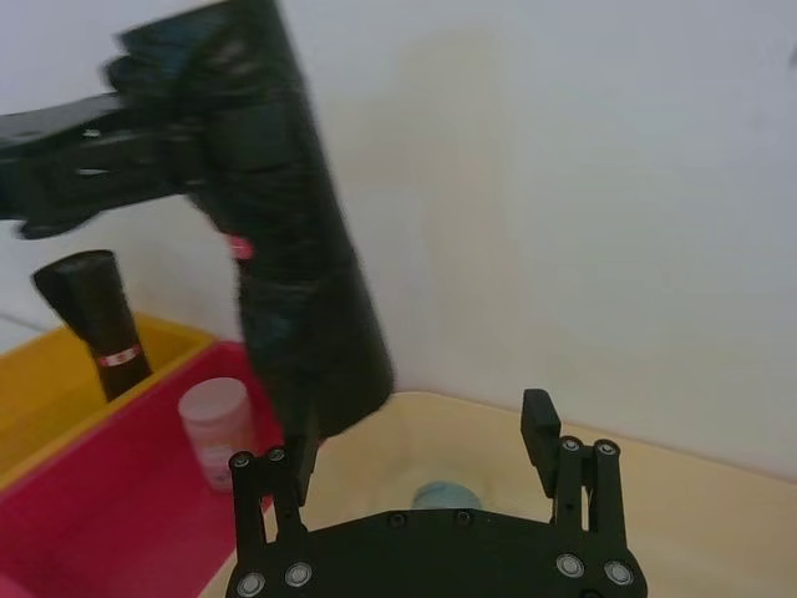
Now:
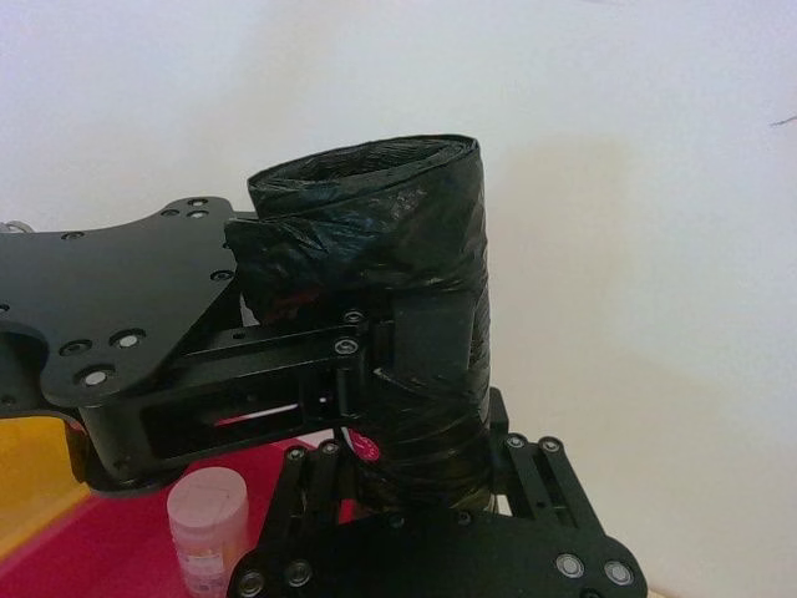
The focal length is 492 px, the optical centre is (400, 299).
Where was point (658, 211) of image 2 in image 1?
[546, 69]
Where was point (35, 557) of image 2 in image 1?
[78, 453]
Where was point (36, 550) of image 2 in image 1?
[78, 447]
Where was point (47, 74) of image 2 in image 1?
[36, 57]
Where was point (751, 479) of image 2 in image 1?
[673, 308]
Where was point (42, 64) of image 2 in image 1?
[31, 48]
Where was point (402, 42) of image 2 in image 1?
out of view
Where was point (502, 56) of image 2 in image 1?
out of view
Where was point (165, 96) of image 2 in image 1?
hidden
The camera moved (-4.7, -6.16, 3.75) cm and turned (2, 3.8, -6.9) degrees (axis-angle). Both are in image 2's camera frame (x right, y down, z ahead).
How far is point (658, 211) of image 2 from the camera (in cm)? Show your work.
Match in image 1: (546, 69)
Lens distortion: small
With the camera's turn undone = (546, 69) rotated by (-2, -3.8, 6.9) degrees = (534, 110)
Shift in x = 534 − 658 = -124 px
Pixels from centre = 534 − 400 = 134 px
Depth = (focal length × move right − pixels from centre × move ahead) / shift = (492 × (-4.7) − 134 × 3.75) / (-124) = (-2312.4 − 502.5) / (-124) = -2814.9 / (-124) = 22.7 cm
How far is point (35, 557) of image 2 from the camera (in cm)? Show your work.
Match in image 1: (78, 453)
Lens distortion: small
With the camera's turn undone = (78, 453) rotated by (-2, -3.8, 6.9) degrees = (7, 436)
Shift in y = 436 − 557 = -121 px
Pixels from centre = 436 − 299 = 137 px
Depth = (focal length × move down − pixels from centre × move ahead) / shift = (492 × (-6.16) − 137 × 3.75) / (-121) = (-3030.72 − 513.75) / (-121) = -3544.47 / (-121) = 29.3 cm
